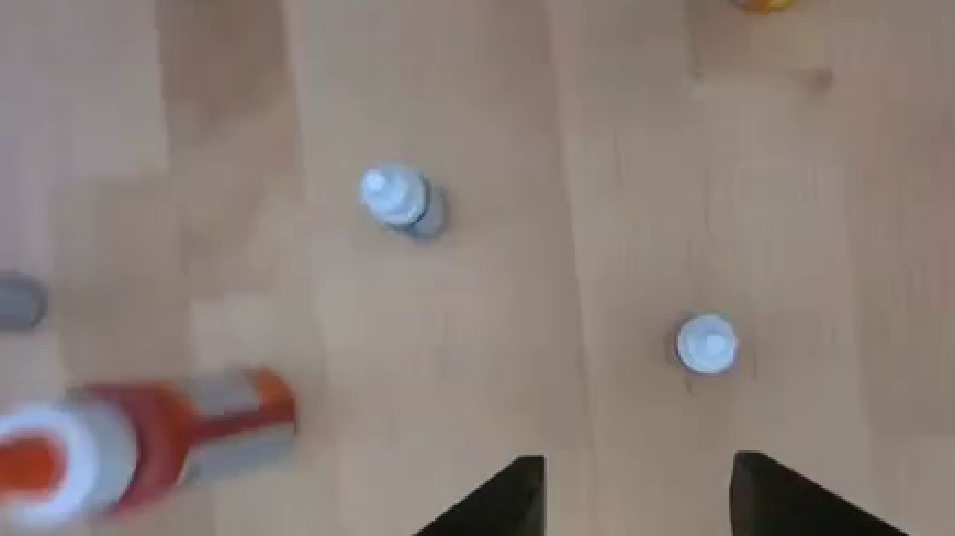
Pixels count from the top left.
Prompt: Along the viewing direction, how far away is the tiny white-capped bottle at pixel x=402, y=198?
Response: about 21.1 centimeters

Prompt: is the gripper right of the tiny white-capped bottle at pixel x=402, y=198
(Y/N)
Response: Y

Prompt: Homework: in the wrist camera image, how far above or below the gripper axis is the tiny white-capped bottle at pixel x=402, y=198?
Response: up: 2.9 centimeters

